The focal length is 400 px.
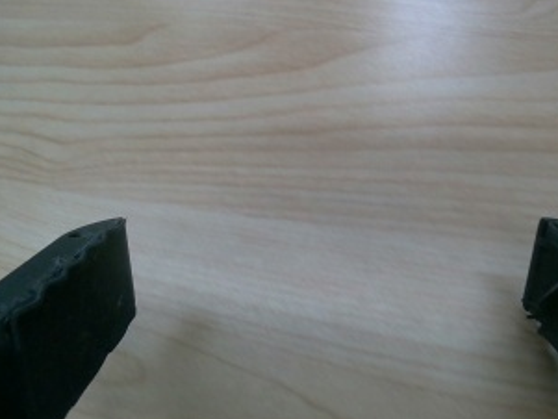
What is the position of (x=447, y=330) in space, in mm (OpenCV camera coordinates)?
(41, 29, 96)

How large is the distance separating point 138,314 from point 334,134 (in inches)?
3.13

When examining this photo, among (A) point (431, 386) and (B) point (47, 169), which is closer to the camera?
(A) point (431, 386)

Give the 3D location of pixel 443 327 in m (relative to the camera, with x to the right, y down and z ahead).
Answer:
(0.040, 0.029, 0.096)

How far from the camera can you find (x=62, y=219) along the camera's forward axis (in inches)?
5.07

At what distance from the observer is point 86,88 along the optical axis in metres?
0.159

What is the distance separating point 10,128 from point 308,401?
144 millimetres

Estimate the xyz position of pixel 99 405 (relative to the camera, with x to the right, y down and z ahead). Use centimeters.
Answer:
(-4.3, 4.7, 9.9)

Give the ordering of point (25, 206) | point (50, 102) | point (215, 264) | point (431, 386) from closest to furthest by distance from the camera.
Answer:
point (431, 386) < point (215, 264) < point (25, 206) < point (50, 102)

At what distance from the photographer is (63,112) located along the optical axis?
0.154 meters

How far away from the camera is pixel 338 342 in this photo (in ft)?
0.322

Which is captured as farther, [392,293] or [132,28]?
[132,28]

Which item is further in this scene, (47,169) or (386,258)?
(47,169)

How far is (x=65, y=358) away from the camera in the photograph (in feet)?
0.222

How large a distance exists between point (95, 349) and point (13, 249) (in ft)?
0.229

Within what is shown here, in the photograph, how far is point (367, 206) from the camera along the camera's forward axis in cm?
11.6

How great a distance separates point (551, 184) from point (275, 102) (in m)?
0.089

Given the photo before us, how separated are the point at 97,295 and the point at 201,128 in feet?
0.255

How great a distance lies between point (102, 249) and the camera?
7.9cm

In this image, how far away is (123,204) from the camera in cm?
12.8

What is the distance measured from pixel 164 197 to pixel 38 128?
2.51 inches

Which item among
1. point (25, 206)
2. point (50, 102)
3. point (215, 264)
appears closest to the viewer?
point (215, 264)

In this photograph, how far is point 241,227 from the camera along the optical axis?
118mm
